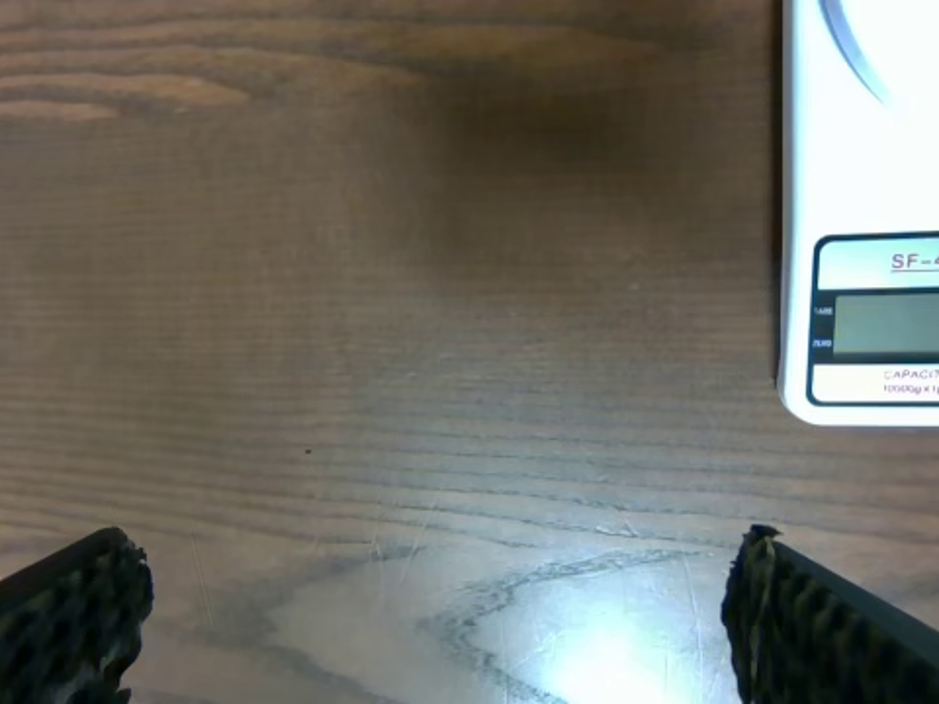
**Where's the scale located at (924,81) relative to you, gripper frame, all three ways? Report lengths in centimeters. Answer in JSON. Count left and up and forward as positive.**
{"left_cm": -14.1, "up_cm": 6.3, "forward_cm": 13.0}

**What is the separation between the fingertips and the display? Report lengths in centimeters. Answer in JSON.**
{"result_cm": 18.3}

